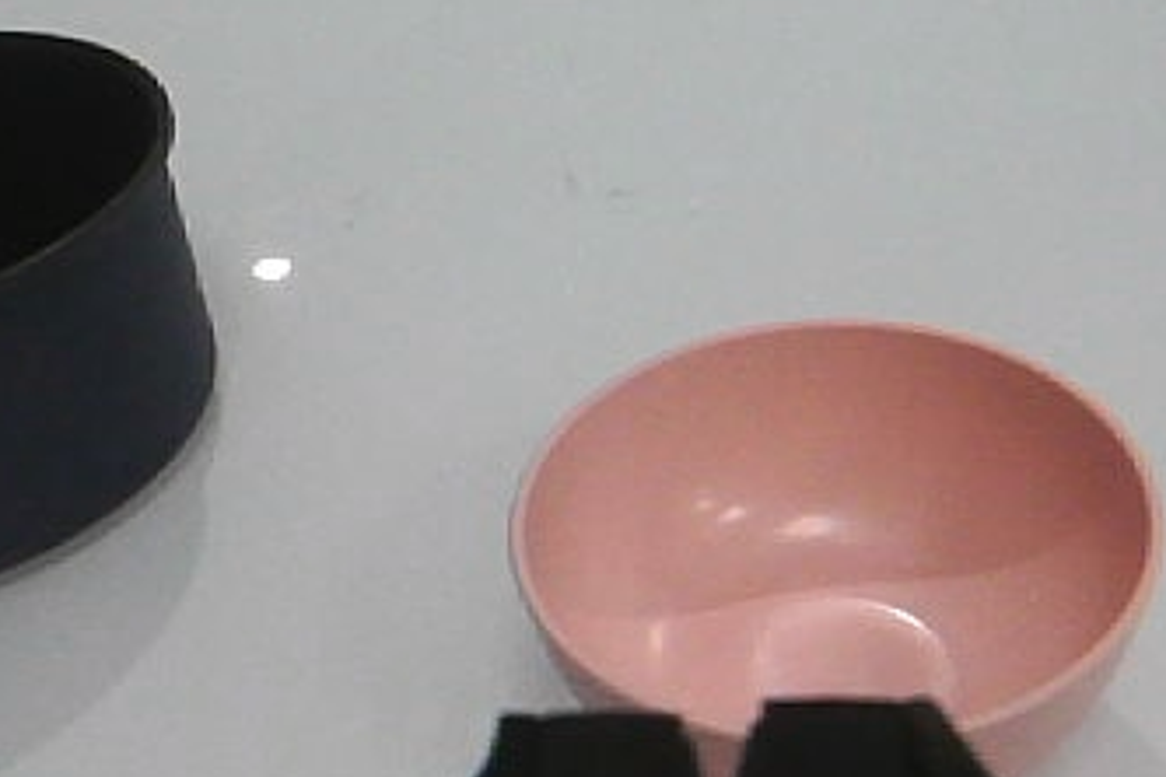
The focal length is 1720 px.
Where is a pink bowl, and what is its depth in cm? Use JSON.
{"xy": [796, 509], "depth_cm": 41.4}
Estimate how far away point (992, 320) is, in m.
0.51
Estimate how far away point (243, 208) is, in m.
0.59
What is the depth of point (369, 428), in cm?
48.6
